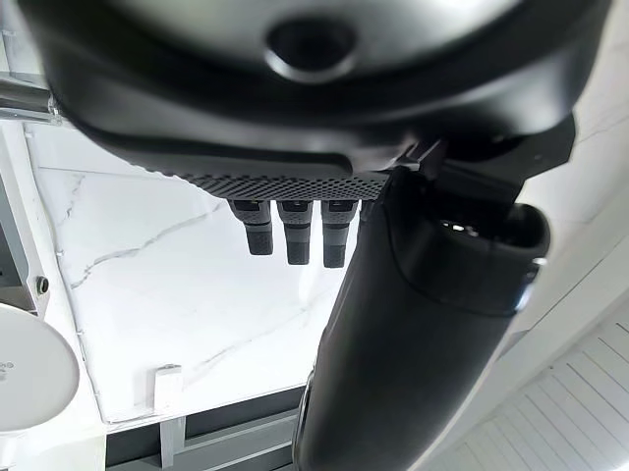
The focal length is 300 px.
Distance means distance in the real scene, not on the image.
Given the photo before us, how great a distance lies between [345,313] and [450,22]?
0.208 feet

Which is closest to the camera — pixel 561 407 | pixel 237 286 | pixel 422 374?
pixel 422 374

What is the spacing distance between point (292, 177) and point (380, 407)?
0.064 m

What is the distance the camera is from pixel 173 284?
0.617 meters

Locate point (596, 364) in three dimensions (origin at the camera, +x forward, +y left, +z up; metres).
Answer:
(1.080, -0.988, -0.430)

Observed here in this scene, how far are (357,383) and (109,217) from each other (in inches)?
22.45

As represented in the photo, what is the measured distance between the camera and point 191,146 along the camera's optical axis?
6.3 cm

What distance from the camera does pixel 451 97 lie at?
50 millimetres

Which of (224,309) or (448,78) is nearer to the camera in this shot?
(448,78)

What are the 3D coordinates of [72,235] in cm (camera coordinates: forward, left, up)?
(49.1, 42.3, 2.1)

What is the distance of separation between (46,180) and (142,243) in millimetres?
162

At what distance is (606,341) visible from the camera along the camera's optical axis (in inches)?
41.66

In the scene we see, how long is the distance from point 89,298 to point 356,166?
0.693 m

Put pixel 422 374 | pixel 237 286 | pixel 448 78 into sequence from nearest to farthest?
1. pixel 448 78
2. pixel 422 374
3. pixel 237 286

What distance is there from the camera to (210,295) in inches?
26.13

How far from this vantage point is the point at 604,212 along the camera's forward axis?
3.188 feet

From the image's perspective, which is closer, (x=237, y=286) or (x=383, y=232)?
(x=383, y=232)

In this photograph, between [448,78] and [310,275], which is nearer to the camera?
[448,78]

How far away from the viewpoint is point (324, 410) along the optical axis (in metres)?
0.086

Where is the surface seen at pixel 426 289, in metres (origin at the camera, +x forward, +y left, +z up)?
(0.062, -0.021, -0.009)

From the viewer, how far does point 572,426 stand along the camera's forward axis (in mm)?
1112

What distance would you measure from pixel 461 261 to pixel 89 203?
1.926ft

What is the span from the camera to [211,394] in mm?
902
